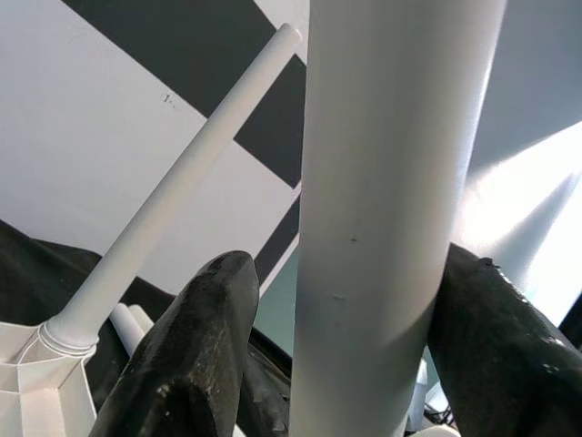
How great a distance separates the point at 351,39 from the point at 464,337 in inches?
2.34

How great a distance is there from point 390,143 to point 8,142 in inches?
21.76

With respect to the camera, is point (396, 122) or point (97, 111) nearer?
point (396, 122)

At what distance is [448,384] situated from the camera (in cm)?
7.7

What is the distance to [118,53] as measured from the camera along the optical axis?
0.50m

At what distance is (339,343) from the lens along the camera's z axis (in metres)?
0.08

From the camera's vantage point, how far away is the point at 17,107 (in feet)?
1.49

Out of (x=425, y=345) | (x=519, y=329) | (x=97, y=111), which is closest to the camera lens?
(x=519, y=329)

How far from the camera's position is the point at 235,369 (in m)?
0.08

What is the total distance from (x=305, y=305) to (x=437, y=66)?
2.23 inches

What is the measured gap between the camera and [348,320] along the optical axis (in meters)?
0.08

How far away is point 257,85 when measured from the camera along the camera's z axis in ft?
1.14

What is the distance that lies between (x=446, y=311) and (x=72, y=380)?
30.4cm

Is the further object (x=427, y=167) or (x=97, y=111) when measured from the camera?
(x=97, y=111)

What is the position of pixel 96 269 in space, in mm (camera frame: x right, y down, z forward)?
(-165, 39, 303)

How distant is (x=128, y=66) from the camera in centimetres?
51.6

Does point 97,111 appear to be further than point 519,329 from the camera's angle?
Yes

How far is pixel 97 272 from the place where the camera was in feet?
0.99

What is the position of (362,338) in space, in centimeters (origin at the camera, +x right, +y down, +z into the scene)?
(1.4, 2.5, 7.9)

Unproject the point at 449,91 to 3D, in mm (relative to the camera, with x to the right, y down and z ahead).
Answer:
(27, -23, 64)

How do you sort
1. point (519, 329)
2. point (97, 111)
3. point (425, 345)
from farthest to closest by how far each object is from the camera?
point (97, 111), point (425, 345), point (519, 329)
